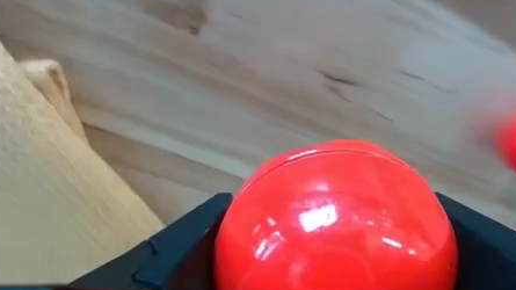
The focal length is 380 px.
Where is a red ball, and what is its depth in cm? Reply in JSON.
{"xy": [338, 254], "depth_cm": 7.3}
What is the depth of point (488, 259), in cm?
7.4
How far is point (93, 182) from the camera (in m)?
0.128
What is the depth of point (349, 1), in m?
0.117
